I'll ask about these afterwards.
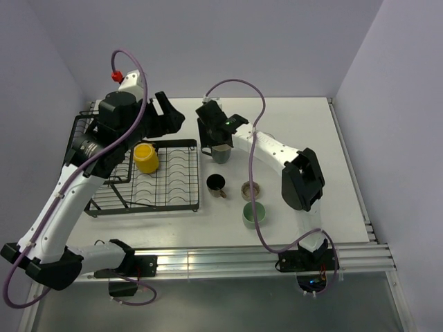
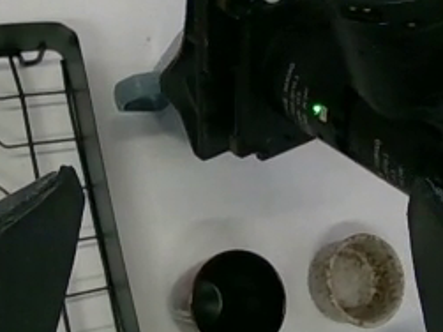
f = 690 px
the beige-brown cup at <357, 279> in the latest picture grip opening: 7.8 cm
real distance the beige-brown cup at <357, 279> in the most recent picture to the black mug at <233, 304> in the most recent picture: 12.8 cm
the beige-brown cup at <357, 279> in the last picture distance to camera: 57.8 cm
